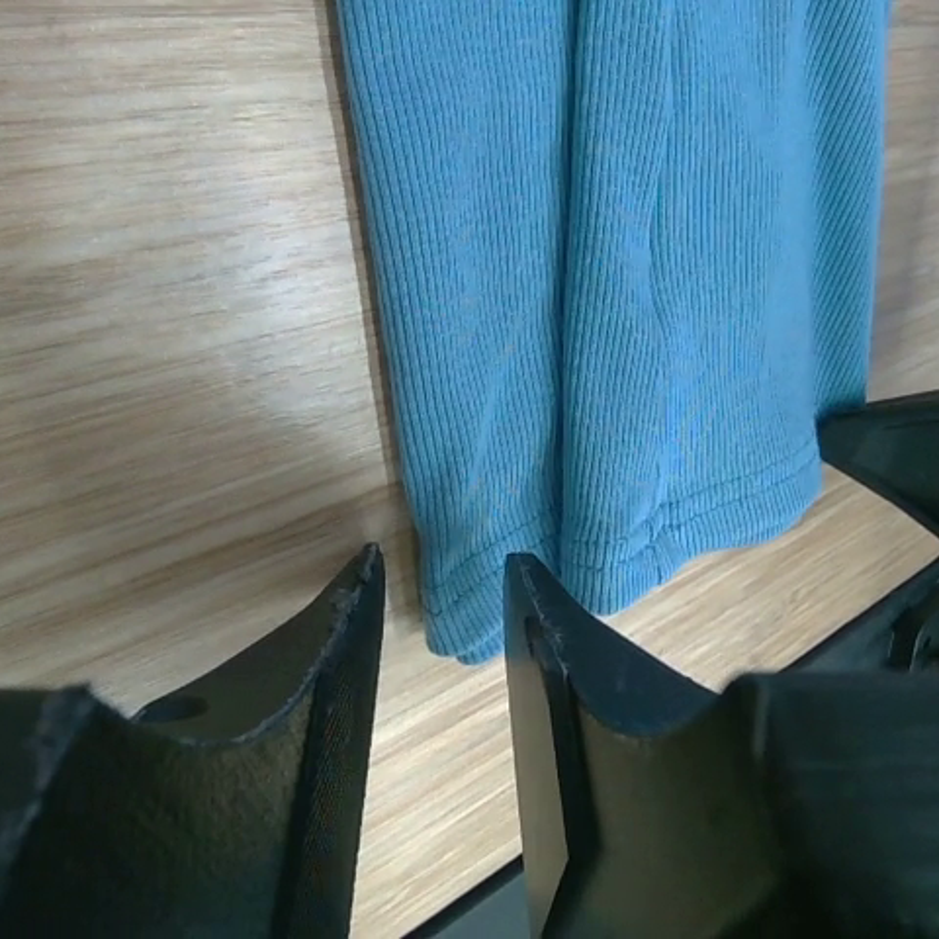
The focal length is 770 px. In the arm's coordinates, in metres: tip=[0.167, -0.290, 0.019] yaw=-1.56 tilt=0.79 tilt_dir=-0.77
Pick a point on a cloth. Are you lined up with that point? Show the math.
Cloth: pixel (621, 190)
Spot straight below the gripper: (435, 560)
Gap right in the picture ≈ 0.038 m
Gap up in the picture ≈ 0.070 m
Picture right, in the arm's axes = (cos(yaw), sin(yaw)) = (cos(-1.56), sin(-1.56)) = (0.011, -1.000)
Picture up, in the arm's axes = (-sin(yaw), cos(yaw)) = (1.000, 0.011)
Move = gap right · picture right + gap up · picture up = 0.038 · (0.011, -1.000) + 0.070 · (1.000, 0.011) = (0.070, -0.037) m
New position = tip + move = (0.167, -0.290) + (0.070, -0.037) = (0.237, -0.327) m
Length of the move = √(0.070² + (-0.037)²) = 0.079 m
Lined up (within 0.02 m)? 0.079 ≥ 0.02, so no
